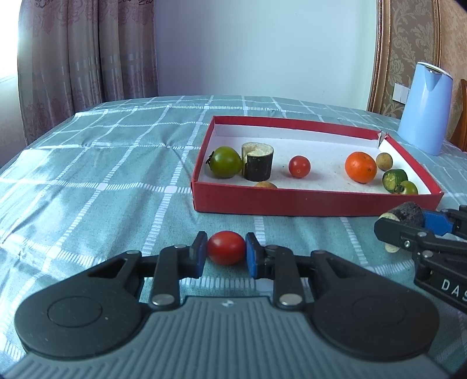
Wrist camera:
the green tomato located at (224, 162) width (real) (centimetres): 3.5
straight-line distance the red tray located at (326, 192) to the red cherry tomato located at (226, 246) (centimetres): 10.1
